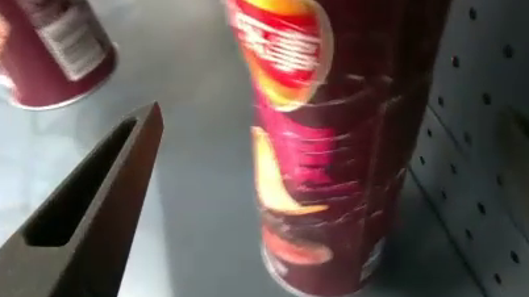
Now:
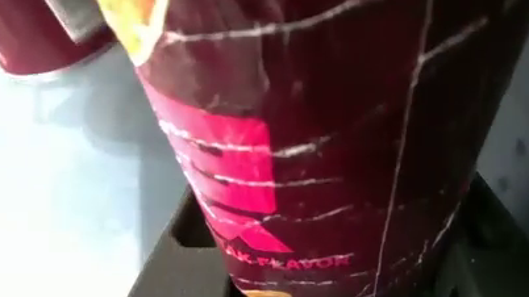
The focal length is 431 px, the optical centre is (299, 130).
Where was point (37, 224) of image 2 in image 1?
hidden
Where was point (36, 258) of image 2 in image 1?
hidden
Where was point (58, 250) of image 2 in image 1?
hidden
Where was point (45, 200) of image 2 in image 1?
hidden
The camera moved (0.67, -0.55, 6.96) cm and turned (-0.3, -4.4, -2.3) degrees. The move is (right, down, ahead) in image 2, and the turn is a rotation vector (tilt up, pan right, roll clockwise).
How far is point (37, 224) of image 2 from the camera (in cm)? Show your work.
In image 1: hidden, so can't triangulate
Estimated depth: about 21.5 cm
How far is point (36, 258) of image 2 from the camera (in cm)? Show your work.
In image 1: hidden, so can't triangulate
Estimated depth: about 20.3 cm
